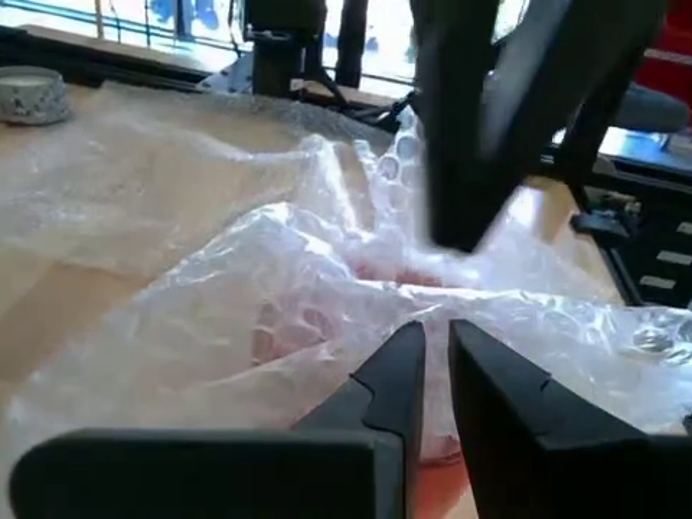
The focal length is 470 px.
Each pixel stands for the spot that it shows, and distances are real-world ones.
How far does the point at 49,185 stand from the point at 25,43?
0.314 metres

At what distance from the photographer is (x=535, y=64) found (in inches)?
3.19

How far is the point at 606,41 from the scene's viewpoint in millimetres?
81

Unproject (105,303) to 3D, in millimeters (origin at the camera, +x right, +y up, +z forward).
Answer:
(-147, -27, 303)

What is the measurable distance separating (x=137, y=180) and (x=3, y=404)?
0.215 metres

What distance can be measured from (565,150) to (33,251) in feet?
1.698

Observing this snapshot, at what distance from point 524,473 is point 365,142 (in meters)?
0.493

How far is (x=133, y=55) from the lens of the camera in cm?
61.6

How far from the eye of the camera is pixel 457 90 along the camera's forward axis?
8.3 cm

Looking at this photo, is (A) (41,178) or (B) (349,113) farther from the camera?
(B) (349,113)

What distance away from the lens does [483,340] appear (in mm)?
88

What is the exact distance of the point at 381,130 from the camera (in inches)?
21.16

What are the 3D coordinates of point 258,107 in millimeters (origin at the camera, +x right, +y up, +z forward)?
(-97, 172, 542)

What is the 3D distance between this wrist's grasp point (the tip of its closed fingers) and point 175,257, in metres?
0.269

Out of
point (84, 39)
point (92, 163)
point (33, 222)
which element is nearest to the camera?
point (33, 222)

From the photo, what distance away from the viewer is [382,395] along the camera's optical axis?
68 mm

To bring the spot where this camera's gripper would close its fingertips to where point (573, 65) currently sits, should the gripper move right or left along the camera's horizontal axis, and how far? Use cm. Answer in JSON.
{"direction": "right", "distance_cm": 2.0}

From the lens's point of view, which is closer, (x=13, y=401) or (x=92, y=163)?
(x=13, y=401)

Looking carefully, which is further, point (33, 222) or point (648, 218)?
point (648, 218)

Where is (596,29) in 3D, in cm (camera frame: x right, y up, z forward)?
(4.5, 4.1, 7.9)

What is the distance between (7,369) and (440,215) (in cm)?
26.3

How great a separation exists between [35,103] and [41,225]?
6.95 inches

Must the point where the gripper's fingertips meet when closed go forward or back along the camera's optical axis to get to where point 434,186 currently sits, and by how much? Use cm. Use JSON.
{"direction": "back", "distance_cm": 1.9}

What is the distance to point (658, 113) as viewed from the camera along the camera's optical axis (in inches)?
55.40

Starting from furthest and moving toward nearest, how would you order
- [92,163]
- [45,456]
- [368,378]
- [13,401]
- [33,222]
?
1. [92,163]
2. [33,222]
3. [13,401]
4. [368,378]
5. [45,456]

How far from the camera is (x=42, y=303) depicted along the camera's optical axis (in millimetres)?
297

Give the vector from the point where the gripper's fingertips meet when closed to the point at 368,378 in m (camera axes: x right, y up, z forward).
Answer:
(-0.018, 0.001, -0.034)
